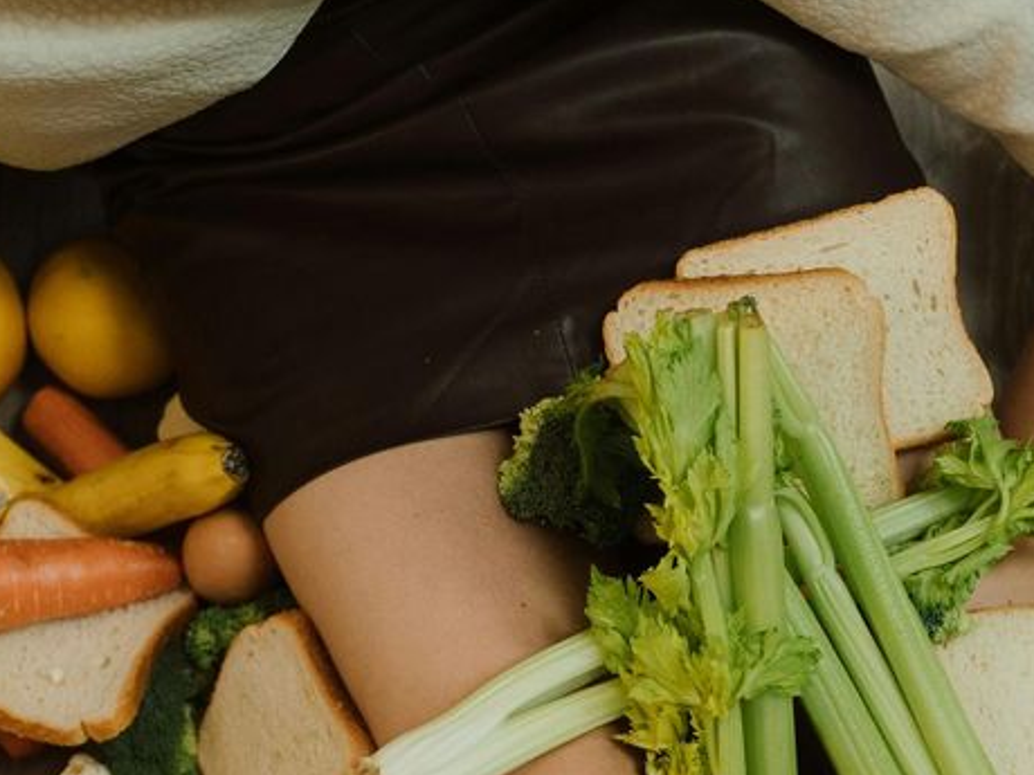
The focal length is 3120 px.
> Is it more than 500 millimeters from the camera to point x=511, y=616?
Yes.
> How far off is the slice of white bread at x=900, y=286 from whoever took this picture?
1102 millimeters.
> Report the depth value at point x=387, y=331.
1093 millimeters.
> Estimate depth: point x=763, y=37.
1082 millimeters.
